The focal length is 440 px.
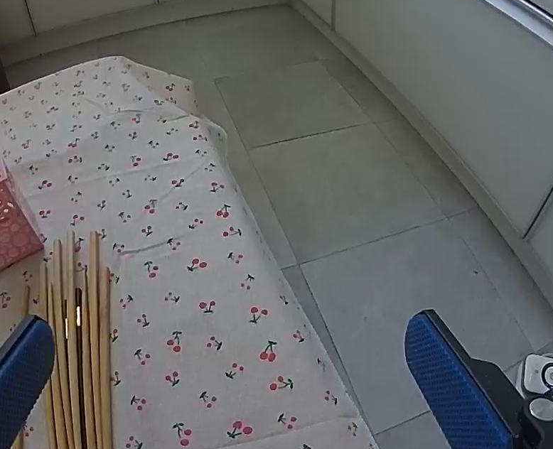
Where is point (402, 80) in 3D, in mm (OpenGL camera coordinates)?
(265, 291, -842)

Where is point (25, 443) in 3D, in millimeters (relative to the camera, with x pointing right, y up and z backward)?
(-188, -175, -269)

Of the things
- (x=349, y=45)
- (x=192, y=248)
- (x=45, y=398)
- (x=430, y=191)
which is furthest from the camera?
(x=349, y=45)

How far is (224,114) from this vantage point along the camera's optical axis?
0.955 meters

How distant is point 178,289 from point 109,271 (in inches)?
2.69

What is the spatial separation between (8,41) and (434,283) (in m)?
1.325

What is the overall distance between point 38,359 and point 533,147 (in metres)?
0.640

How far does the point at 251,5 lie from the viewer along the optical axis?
131.1 centimetres

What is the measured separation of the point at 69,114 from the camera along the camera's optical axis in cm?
52.7

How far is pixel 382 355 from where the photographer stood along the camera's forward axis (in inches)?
23.53

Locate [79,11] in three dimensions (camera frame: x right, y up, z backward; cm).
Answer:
(-58.3, 64.4, -111.2)

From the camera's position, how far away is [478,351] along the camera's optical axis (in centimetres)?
59.4

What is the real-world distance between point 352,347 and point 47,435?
1.430ft

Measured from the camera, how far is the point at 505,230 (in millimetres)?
703

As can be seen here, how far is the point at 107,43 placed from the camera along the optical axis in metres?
1.205

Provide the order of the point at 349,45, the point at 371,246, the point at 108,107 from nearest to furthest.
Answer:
the point at 108,107 → the point at 371,246 → the point at 349,45

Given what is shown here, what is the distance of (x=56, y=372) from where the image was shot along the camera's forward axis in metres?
0.307

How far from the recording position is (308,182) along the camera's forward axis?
81.7 centimetres

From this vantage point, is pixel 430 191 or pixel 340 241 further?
pixel 430 191

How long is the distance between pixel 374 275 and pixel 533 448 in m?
0.634

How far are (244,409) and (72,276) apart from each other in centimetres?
19.3

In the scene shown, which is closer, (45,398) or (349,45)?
(45,398)

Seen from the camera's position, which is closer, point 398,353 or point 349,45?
point 398,353
